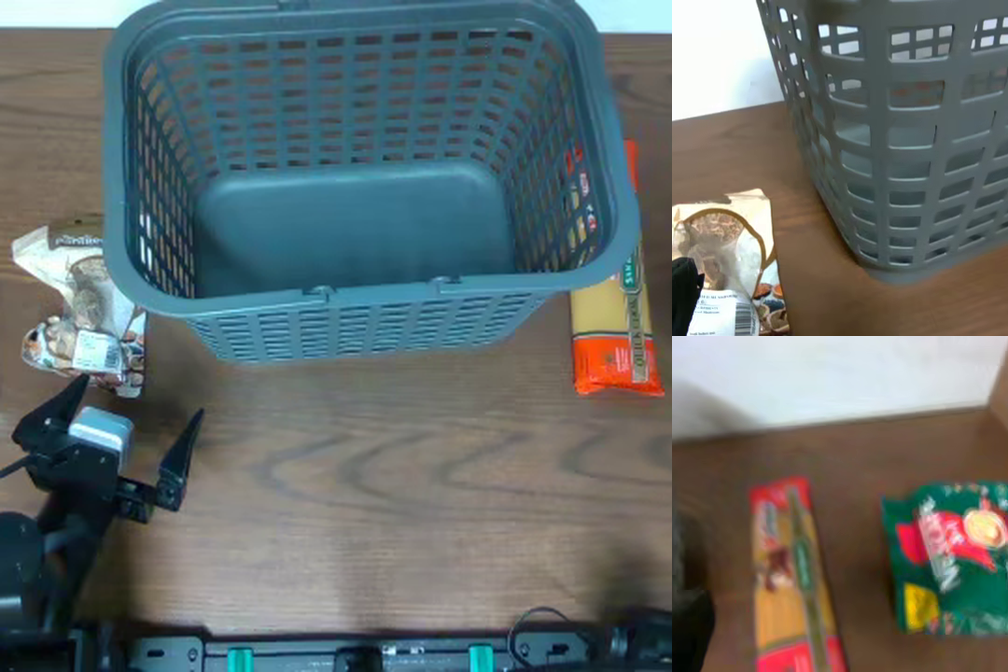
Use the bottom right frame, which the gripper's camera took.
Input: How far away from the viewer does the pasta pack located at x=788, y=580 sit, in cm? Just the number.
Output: 36.1
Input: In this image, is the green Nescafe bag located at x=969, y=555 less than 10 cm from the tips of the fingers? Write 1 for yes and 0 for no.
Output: 0
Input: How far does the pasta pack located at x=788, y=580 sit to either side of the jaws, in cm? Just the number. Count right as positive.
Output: -11.5
